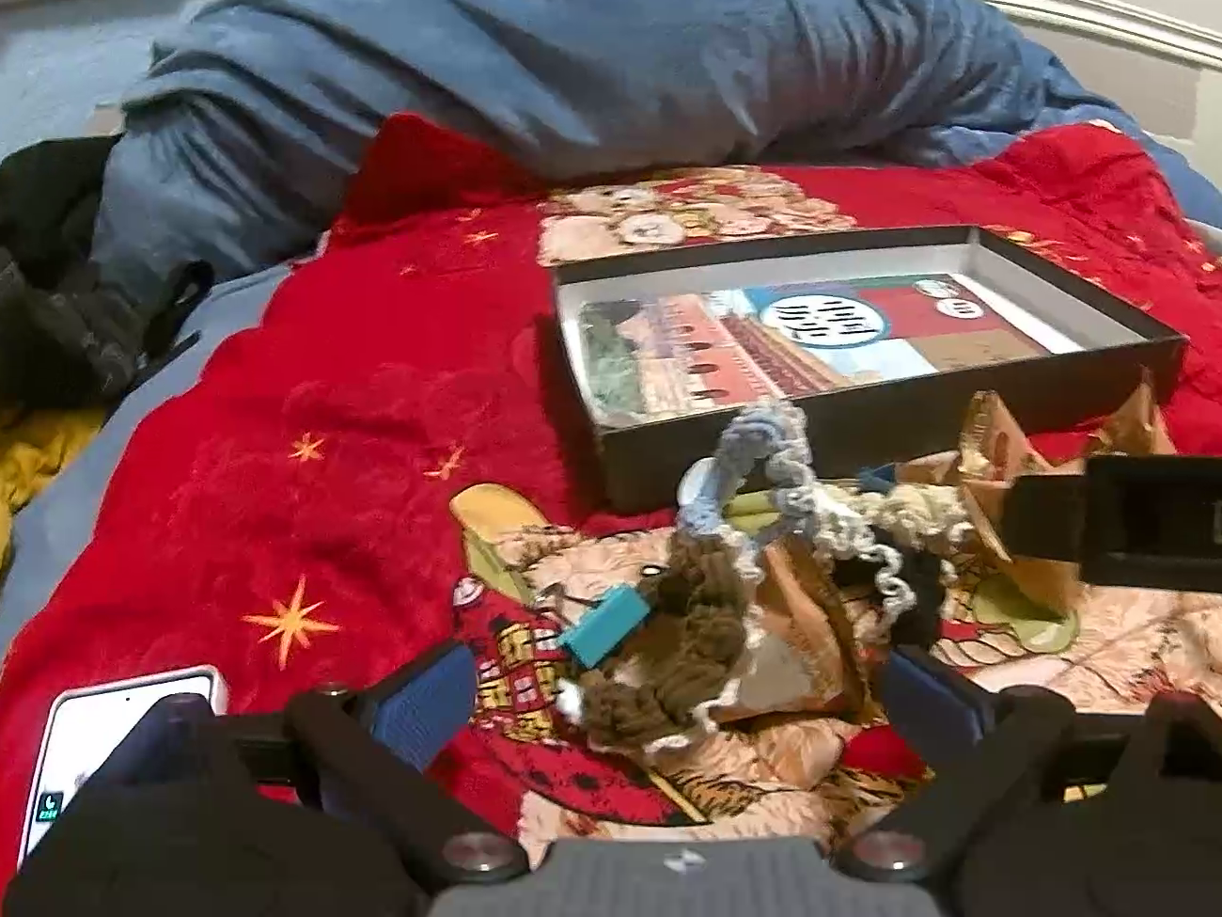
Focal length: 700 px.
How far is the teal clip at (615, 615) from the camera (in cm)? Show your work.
Real size ≈ 2.9 cm
Endpoints: (571, 659), (640, 591)
Size in pixels = √((640 - 571)² + (659 - 591)²) = 97 px
Depth = focal length × real size / size in pixels = 700 × 2.9 / 97 = 20.9 cm
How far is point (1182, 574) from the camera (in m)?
0.103
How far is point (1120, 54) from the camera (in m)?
1.026
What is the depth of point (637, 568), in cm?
26.1
